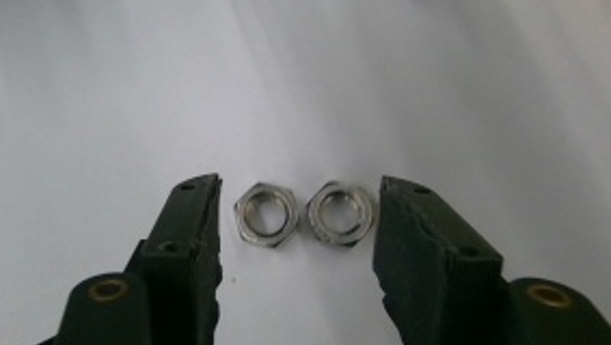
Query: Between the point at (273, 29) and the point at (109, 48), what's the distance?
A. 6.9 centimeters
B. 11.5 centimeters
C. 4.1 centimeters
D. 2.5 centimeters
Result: A. 6.9 centimeters
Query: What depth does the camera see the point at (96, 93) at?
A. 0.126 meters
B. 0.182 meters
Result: B. 0.182 meters
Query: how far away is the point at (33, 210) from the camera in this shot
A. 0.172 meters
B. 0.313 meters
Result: A. 0.172 meters
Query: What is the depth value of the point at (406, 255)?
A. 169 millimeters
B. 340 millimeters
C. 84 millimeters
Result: C. 84 millimeters
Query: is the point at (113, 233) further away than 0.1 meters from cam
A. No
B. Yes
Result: B. Yes
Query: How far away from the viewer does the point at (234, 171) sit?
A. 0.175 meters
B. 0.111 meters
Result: A. 0.175 meters
